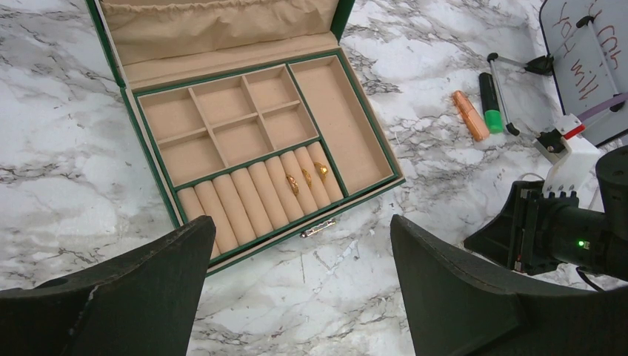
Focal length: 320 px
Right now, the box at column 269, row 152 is 0.173 m from the gripper tips.
